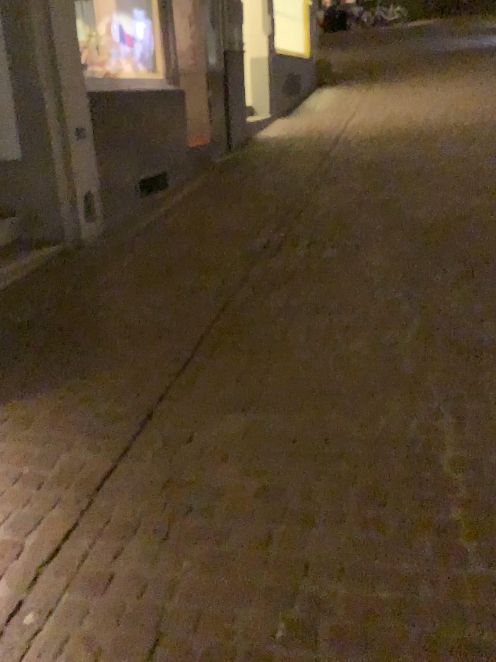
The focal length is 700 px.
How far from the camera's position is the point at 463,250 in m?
4.13

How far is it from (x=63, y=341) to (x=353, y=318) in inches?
54.3

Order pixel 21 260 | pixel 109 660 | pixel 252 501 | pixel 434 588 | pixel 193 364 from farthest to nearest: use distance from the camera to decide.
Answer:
1. pixel 21 260
2. pixel 193 364
3. pixel 252 501
4. pixel 434 588
5. pixel 109 660

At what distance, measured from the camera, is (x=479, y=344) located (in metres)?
3.01

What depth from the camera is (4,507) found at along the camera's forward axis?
7.22 ft

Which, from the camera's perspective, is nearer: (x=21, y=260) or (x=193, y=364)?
(x=193, y=364)

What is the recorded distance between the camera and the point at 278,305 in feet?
11.7

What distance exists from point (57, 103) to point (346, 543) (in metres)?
3.40

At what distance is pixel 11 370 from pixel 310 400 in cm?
132

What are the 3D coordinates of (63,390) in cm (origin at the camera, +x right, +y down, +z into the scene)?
(-76, 24, 287)

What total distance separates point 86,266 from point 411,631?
317 centimetres

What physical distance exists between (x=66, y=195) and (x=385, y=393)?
2662mm

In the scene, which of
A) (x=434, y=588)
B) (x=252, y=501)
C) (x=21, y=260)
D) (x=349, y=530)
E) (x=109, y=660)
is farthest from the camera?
(x=21, y=260)

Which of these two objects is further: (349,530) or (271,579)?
(349,530)

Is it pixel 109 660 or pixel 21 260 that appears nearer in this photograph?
pixel 109 660

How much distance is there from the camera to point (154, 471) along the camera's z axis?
2.33 m

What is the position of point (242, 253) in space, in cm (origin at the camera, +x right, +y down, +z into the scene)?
(-4, -49, 442)

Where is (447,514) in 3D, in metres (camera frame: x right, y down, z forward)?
(0.57, 0.53, 2.01)

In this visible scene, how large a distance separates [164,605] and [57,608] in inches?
11.1

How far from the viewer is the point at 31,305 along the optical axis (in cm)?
369

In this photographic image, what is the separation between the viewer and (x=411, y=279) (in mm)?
3779

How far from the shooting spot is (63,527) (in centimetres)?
211

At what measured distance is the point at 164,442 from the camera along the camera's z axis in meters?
2.49
